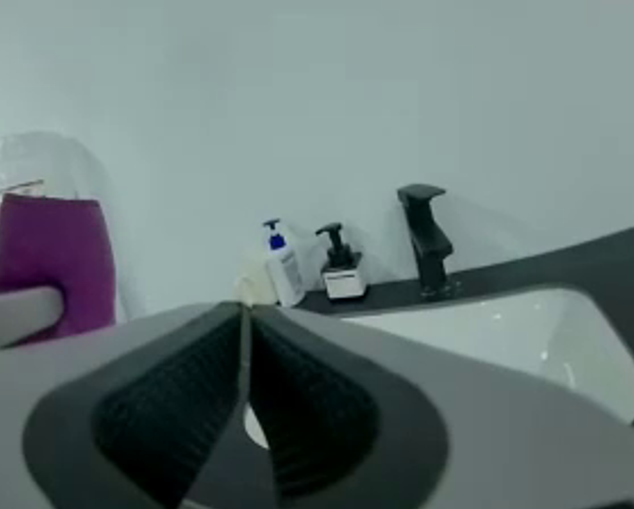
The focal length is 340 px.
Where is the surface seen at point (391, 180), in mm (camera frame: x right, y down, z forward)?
(141, -131, 638)

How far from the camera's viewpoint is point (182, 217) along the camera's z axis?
2.679ft

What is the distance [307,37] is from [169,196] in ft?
1.698

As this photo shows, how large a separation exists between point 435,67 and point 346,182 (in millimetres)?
268

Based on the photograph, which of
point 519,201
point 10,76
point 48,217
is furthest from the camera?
point 10,76

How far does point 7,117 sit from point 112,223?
0.762 m

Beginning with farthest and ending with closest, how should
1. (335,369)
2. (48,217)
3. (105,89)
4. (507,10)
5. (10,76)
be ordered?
(10,76)
(105,89)
(507,10)
(48,217)
(335,369)

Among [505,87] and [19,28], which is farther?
[19,28]

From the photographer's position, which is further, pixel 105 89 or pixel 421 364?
pixel 105 89

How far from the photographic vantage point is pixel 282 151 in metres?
0.675

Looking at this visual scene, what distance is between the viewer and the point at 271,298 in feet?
2.339

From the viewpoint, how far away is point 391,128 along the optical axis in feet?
1.964

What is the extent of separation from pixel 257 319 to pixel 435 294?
560 mm

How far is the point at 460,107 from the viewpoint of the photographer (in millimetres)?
553

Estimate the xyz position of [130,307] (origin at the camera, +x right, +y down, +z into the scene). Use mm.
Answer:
(-567, 196, 1013)

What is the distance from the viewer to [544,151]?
54.2cm

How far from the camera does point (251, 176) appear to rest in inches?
28.28

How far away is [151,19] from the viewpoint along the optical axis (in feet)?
2.085

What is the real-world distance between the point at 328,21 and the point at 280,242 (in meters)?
0.443

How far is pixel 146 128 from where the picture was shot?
75.7 centimetres

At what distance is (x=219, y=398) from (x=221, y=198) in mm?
700

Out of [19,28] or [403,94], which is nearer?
[403,94]

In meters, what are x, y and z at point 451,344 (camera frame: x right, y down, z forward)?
(0.220, 0.153, 0.595)
